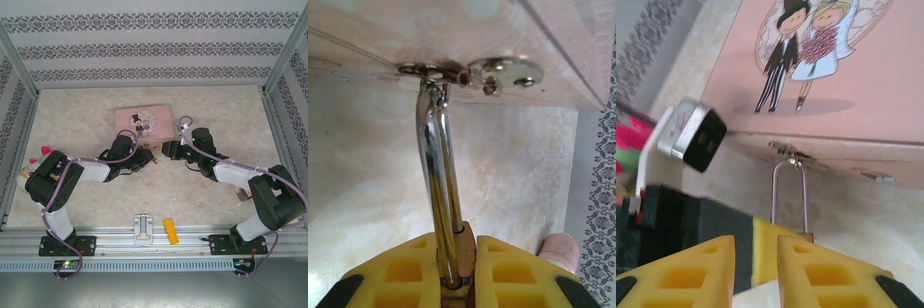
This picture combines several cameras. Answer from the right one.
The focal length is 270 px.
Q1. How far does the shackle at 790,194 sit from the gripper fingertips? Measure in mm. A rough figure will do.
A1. 162

